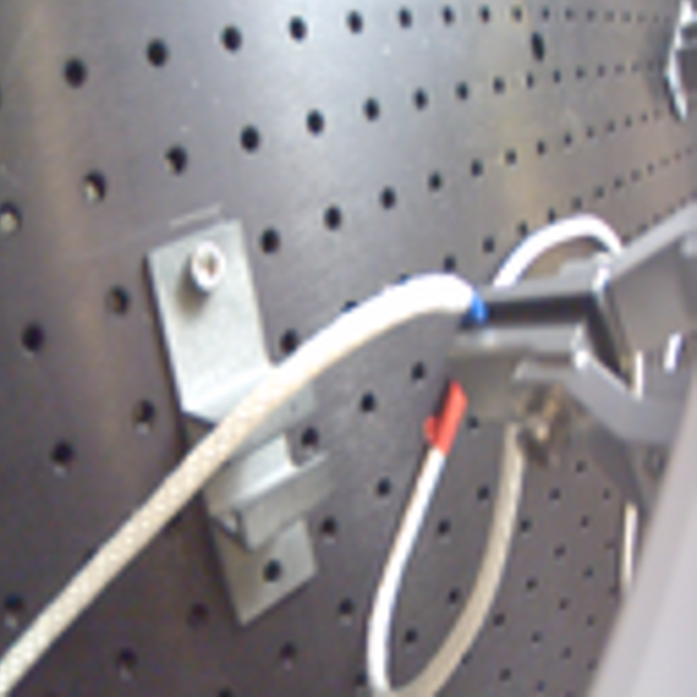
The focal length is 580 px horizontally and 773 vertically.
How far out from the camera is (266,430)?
14.3 cm

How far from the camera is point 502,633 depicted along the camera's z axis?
0.806ft

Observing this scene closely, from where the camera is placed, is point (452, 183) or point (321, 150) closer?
point (321, 150)

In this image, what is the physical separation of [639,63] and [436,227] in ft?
0.714

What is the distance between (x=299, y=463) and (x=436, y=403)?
6.0cm

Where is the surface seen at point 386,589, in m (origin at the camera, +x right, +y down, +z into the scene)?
(0.014, 0.065, 0.201)

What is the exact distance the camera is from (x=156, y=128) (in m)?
0.152

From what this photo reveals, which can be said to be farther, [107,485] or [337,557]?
[337,557]

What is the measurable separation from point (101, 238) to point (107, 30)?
0.146 feet

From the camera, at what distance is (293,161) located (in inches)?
7.02

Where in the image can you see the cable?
[222,436]

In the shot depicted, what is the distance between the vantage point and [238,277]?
0.164 m

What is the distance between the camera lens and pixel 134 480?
15.0 centimetres

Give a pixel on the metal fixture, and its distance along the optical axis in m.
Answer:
(227, 348), 0.162 m

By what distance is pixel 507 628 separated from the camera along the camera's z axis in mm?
248

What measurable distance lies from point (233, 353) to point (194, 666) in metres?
0.072

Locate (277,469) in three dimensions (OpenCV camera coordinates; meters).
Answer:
(-0.021, 0.027, 0.171)

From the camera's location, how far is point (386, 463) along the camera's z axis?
0.202m

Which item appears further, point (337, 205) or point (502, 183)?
point (502, 183)
